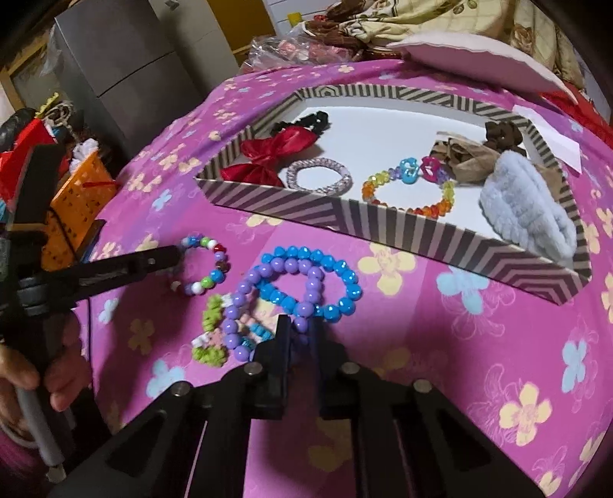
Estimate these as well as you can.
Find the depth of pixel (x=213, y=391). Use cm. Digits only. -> 6.6
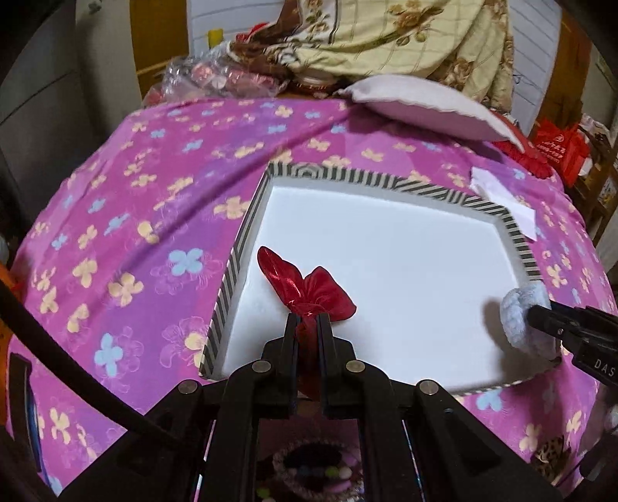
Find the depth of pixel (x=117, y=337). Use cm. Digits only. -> 15.8
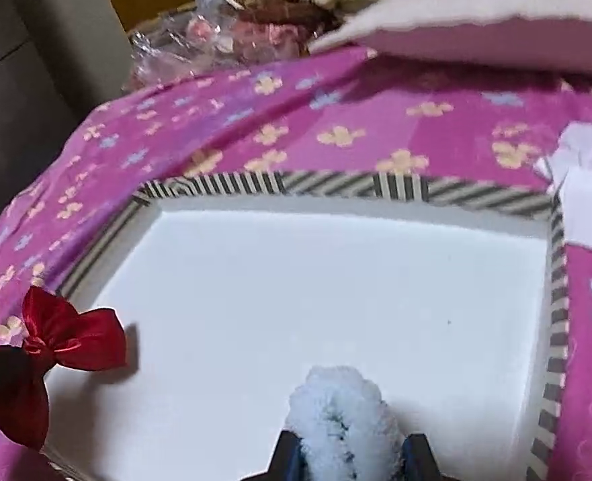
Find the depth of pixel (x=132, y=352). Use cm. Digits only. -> 25.6
